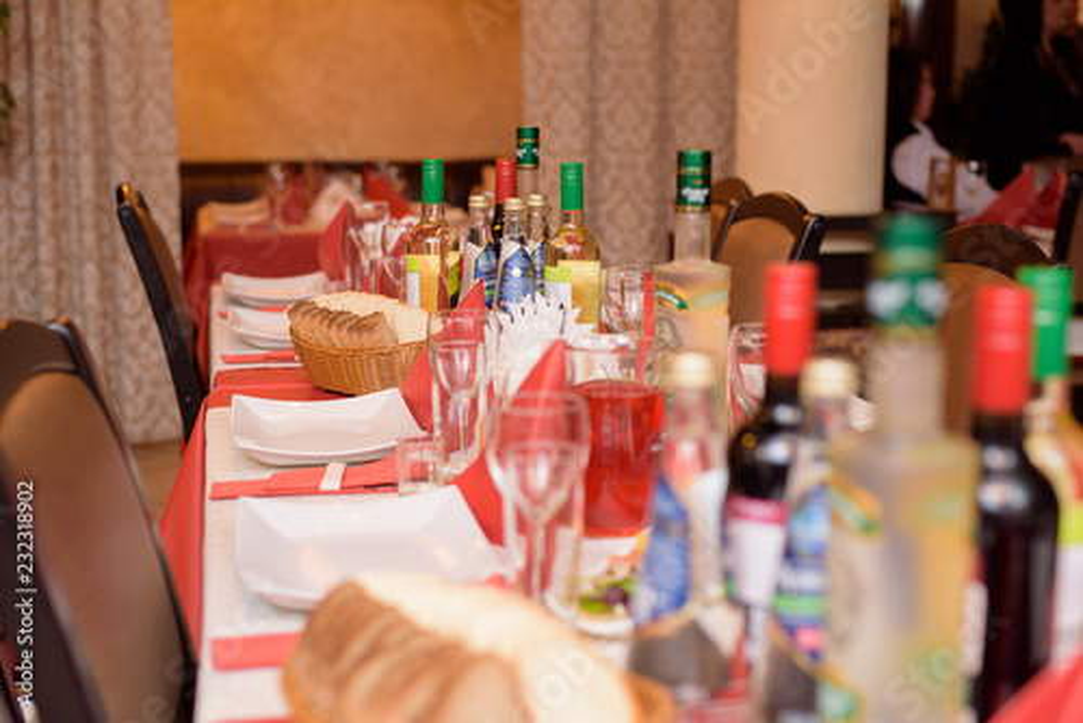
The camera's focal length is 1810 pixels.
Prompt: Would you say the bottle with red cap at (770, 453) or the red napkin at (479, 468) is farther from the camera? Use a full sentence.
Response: Checking the bottle with red cap at (770, 453) against the red napkin at (479, 468), the farther from the camera turns out to be the red napkin.

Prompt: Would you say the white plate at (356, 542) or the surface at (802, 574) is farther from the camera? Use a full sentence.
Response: Checking the white plate at (356, 542) against the surface at (802, 574), the farther from the camera turns out to be the white plate at (356, 542).

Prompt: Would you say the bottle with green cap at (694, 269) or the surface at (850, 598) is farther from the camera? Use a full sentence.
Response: Checking the bottle with green cap at (694, 269) against the surface at (850, 598), the farther from the camera turns out to be the bottle with green cap at (694, 269).

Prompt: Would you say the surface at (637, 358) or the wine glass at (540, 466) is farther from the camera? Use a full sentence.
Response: Checking the surface at (637, 358) against the wine glass at (540, 466), the farther from the camera turns out to be the surface at (637, 358).

